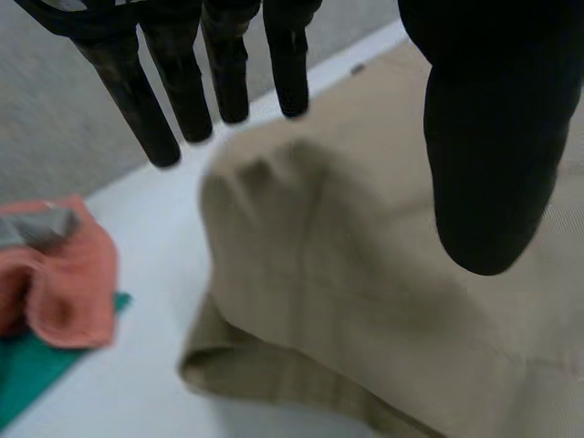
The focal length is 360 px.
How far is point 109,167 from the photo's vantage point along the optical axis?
0.632 m

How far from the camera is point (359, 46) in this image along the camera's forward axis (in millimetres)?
764

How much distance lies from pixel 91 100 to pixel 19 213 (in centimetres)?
30.2

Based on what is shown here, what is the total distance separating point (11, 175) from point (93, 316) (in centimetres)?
45.3

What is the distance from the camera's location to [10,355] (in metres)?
0.232

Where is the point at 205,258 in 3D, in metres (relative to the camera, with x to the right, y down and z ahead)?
(-0.072, 0.030, 0.295)

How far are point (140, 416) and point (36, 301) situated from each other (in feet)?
0.352

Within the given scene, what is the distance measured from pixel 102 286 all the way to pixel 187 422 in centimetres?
15.3

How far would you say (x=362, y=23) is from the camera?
0.799 m

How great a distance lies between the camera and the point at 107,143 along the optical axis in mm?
620

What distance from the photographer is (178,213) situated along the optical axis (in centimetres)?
38.6

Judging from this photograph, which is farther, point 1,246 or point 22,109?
point 22,109

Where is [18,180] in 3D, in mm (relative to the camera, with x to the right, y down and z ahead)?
(-443, -68, 573)

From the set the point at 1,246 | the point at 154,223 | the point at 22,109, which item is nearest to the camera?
the point at 1,246

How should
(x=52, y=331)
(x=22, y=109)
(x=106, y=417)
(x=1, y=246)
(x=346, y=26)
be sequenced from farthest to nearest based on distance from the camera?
(x=346, y=26) > (x=22, y=109) > (x=1, y=246) > (x=52, y=331) > (x=106, y=417)

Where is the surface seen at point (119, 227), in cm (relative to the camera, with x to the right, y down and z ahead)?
(-20.4, 0.7, 42.1)

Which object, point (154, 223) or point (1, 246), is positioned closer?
point (1, 246)

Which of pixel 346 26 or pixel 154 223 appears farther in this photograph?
pixel 346 26

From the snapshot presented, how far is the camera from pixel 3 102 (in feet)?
1.757

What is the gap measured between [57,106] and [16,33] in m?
0.106

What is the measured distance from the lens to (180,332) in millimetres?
237

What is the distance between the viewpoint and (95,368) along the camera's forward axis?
22.9cm

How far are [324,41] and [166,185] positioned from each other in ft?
1.633
